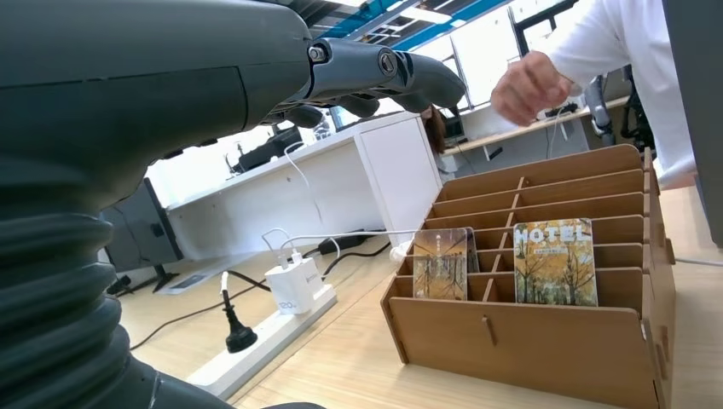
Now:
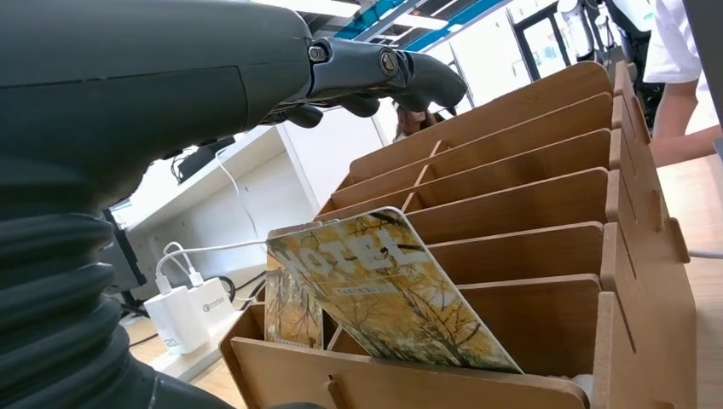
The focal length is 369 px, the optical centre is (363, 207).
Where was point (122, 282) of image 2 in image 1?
[160, 256]
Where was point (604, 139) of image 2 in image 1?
[639, 198]
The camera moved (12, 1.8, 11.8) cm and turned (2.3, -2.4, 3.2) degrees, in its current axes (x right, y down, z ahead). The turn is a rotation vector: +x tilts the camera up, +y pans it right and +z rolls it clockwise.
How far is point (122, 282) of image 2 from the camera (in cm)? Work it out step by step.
In image 1: (160, 256)
Lens distortion: small
Without the rotation = (160, 256) rotated by (-2.3, 2.4, -3.2) degrees = (182, 281)
Shift in x = 182 - 122 = 60 px
Pixels from centre = 182 - 363 = -181 px
Depth = (focal length * move right - pixels from centre * move ahead) / shift = (369 * 12 - (-181) * 11.8) / 60 = (4428 - (-2135.8)) / 60 = 6563.8 / 60 = 109.4 cm
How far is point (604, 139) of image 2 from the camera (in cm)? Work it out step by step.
In image 1: (639, 198)
Lens distortion: small
Without the rotation = (639, 198) rotated by (-2.3, 2.4, -3.2) degrees = (663, 196)
Shift in x = 663 - 604 = 59 px
Pixels from centre = 663 - 363 = 300 px
Depth = (focal length * move right - pixels from centre * move ahead) / shift = (369 * 12 - 300 * 11.8) / 59 = (4428 - 3540) / 59 = 888 / 59 = 15.1 cm
